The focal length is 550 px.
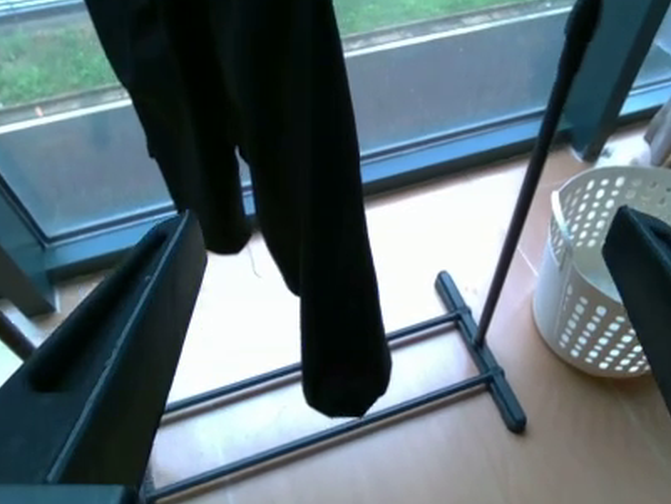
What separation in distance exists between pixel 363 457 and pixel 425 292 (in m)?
0.449

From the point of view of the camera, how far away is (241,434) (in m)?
1.257

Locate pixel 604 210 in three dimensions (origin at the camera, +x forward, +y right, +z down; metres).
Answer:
(1.285, 0.655, -0.103)

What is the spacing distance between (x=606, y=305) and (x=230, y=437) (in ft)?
2.829

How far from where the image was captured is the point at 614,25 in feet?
4.652

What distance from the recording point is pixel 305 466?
1221 millimetres

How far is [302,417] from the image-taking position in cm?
127.0

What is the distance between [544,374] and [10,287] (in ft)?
4.234

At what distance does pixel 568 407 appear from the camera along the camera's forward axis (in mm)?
1267

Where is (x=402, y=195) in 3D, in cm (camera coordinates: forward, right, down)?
(163.2, 20.0, -17.3)

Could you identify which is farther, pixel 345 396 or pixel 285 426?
pixel 285 426

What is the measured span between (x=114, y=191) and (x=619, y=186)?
48.74 inches

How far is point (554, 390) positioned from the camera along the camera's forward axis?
129.1 cm

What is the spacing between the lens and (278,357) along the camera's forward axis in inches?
53.15

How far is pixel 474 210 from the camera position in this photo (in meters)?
1.589

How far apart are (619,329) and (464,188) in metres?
0.692

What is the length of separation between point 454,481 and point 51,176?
1.162 metres

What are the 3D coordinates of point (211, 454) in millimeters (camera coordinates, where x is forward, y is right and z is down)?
(1233, -277, 453)

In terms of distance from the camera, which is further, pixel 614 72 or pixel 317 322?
pixel 614 72

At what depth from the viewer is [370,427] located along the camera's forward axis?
125.8 centimetres

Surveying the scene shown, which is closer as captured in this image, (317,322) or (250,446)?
(317,322)
